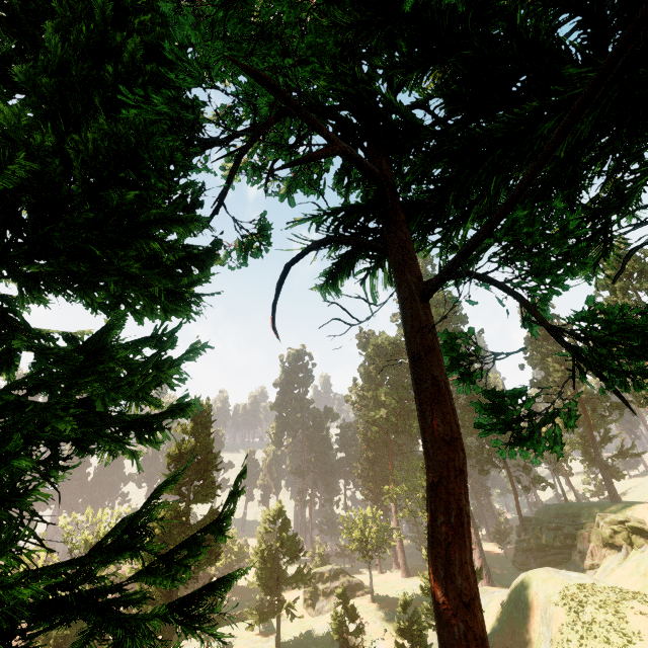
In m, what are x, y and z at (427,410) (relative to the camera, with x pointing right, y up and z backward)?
(1.54, -1.29, -4.82)

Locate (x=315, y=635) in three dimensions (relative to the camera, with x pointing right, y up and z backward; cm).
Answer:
(-96, -3465, -3606)

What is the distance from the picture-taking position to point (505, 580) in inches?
1789

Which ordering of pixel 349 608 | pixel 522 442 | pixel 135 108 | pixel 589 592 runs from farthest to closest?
pixel 349 608
pixel 589 592
pixel 522 442
pixel 135 108

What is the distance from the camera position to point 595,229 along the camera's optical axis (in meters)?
5.89

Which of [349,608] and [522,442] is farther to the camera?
[349,608]

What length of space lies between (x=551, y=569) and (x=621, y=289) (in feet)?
104

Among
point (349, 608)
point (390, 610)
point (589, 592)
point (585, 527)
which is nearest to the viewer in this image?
point (589, 592)

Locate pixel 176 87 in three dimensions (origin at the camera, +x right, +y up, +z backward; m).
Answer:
(-2.76, 4.44, -6.08)

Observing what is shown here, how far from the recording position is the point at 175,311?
577cm

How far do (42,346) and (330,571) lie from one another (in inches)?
2039

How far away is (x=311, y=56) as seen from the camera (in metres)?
6.19

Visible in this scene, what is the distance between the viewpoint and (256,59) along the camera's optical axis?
4.16 metres

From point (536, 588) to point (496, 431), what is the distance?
34.9 meters

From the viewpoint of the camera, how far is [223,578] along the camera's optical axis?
4.38m

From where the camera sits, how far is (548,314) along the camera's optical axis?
7.43 metres

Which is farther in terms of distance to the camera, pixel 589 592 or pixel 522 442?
pixel 589 592

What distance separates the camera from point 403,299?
18.7 ft

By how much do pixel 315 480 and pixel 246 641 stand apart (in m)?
40.9

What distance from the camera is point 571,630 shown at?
2353 centimetres

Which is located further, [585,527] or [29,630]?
[585,527]

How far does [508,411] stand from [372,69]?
7.46m

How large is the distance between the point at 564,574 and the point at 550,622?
4.24 meters
